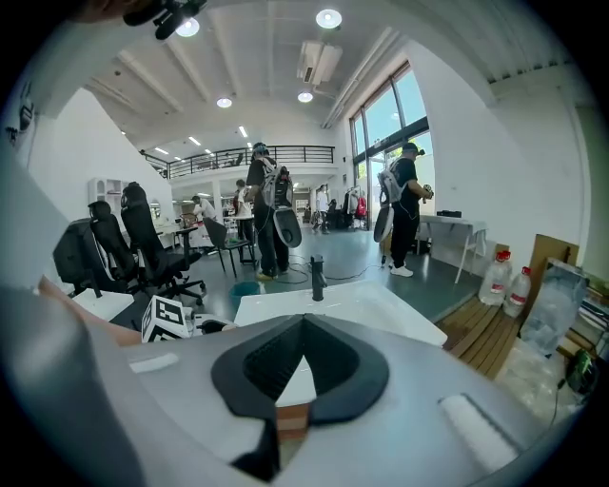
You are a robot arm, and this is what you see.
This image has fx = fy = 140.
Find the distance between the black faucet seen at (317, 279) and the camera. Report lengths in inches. ~19.2 inches.
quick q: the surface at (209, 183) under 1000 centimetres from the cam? Yes.
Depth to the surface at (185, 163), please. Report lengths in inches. ~179.4 inches.
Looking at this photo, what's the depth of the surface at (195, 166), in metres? ~4.726 metres.
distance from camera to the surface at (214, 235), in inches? ~61.4 inches.
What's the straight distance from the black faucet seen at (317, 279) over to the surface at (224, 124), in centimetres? ~701.6 centimetres.
